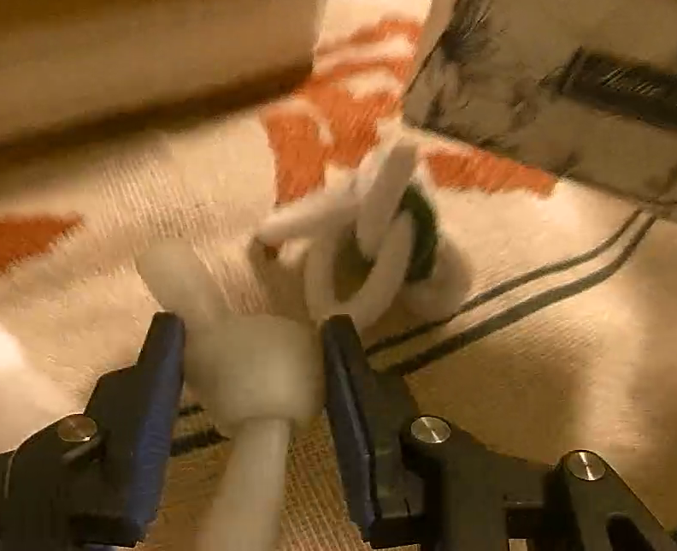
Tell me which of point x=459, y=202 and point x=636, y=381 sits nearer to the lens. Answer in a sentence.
Pretty sure it's point x=636, y=381.

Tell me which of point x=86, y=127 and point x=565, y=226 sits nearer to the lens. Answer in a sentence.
Pretty sure it's point x=86, y=127.

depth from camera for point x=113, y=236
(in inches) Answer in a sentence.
It's about 6.7 in away.

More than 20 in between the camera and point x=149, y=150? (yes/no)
No

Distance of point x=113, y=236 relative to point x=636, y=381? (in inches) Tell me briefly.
8.1 in or so.

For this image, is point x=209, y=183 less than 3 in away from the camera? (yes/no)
No

